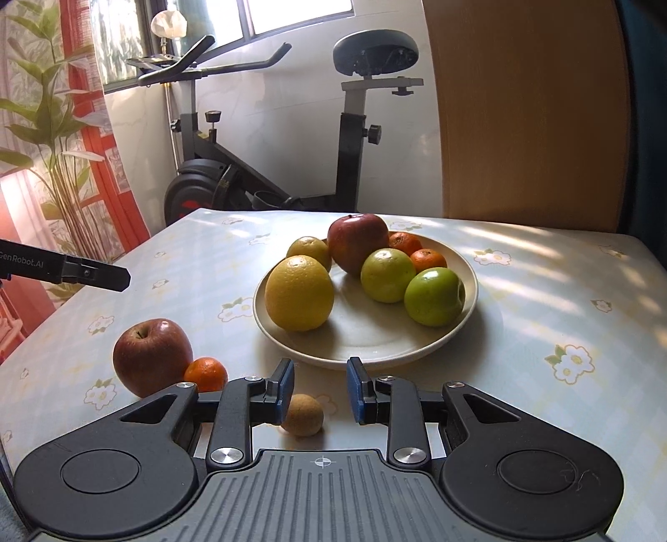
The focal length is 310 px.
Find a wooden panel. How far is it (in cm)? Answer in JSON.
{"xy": [530, 117], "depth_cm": 30.8}
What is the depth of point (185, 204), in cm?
108.1
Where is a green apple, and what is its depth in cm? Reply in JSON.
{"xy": [436, 296], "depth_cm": 21.1}
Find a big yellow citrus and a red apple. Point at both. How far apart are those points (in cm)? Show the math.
Big yellow citrus: at (299, 294), depth ≈ 23.7 cm
Red apple: at (359, 242), depth ≈ 28.1 cm
Gap across the image ≈ 6.9 cm
Depth gap = 28.1 - 23.7 = 4.4 cm
Straight-line distance = √(gap across the image² + depth gap²) = √(6.9² + 4.4²) = 8.2 cm
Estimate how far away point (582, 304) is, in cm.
22.1
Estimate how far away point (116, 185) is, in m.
0.747
